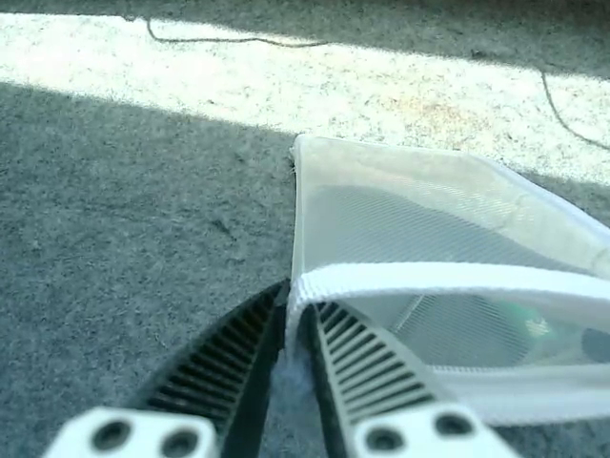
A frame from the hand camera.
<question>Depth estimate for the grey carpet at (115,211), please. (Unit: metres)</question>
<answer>0.290</answer>
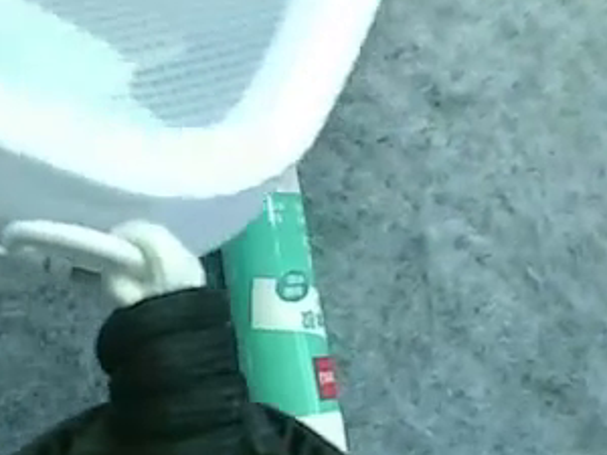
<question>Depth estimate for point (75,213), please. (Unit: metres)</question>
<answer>0.115</answer>
